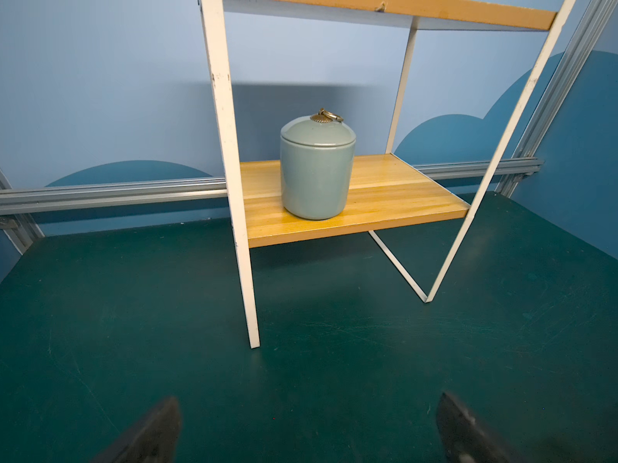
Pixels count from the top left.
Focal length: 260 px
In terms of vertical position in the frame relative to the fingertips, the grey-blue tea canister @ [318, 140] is further up.
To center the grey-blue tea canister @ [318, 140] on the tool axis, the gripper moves 1.0 centimeters right and 6.7 centimeters up.
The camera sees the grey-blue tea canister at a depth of 22.4 centimeters.
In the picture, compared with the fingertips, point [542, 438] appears lower.
